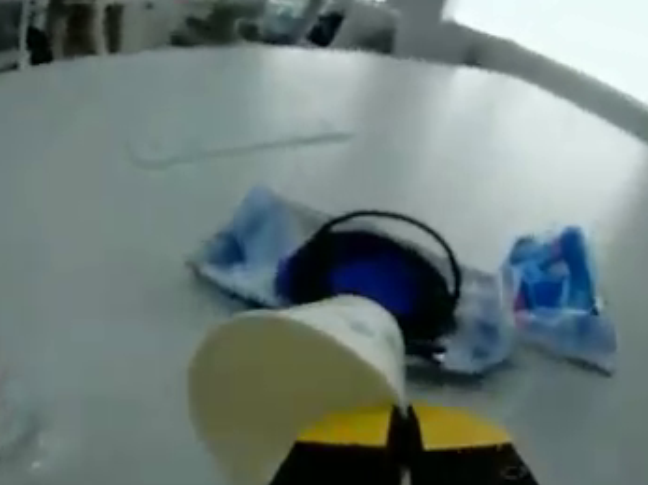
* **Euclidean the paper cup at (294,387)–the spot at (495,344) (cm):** 16
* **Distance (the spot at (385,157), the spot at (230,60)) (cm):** 51
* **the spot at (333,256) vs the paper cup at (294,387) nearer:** paper cup at (294,387)
